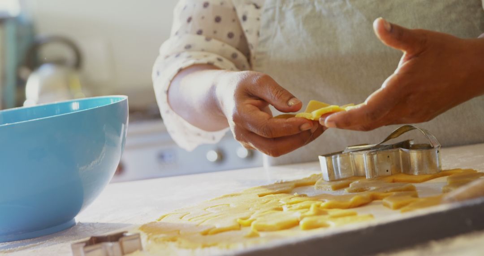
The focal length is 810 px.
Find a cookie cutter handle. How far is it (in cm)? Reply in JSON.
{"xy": [398, 134], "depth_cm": 81.7}
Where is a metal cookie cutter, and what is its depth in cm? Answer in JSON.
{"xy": [385, 157], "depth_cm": 79.7}
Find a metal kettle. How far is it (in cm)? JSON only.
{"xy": [51, 74], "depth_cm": 179.4}
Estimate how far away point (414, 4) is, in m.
0.99
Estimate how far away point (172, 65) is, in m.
1.05
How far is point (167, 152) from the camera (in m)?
1.64
